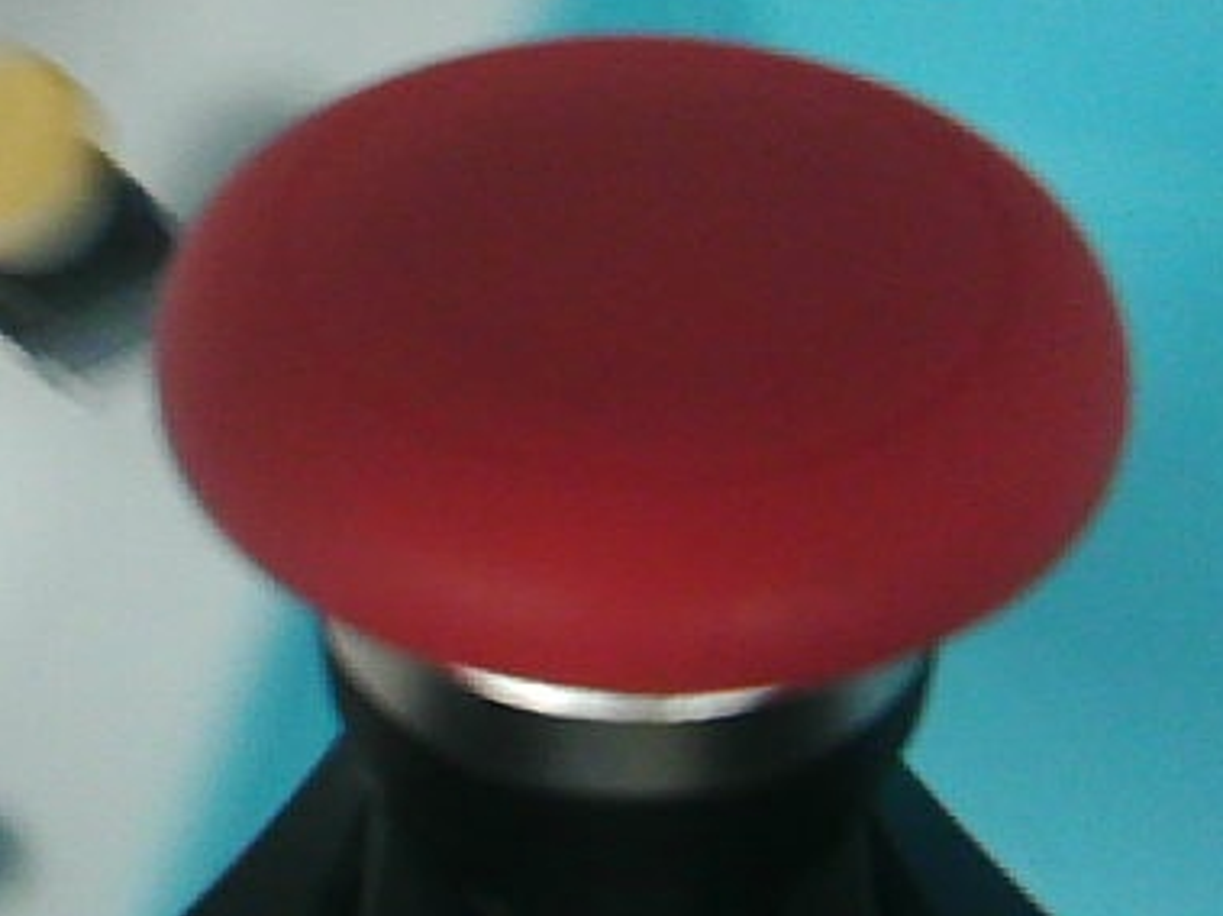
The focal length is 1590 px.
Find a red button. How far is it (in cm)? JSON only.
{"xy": [605, 362], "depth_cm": 6.4}
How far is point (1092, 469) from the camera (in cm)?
6.5
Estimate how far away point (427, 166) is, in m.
0.074
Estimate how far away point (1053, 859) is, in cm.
28.5
